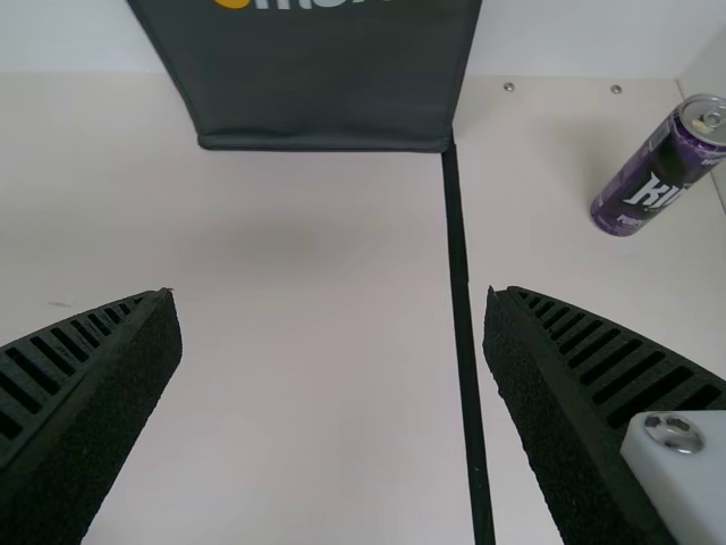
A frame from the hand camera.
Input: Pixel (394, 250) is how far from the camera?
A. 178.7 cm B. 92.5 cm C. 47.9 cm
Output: C
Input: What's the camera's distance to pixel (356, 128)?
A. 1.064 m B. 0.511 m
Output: B
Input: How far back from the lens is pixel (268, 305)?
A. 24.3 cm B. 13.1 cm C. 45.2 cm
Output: C
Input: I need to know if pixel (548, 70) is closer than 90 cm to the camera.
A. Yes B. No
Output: A
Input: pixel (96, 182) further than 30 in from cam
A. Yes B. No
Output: B
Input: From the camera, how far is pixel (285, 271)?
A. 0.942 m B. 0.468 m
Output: B
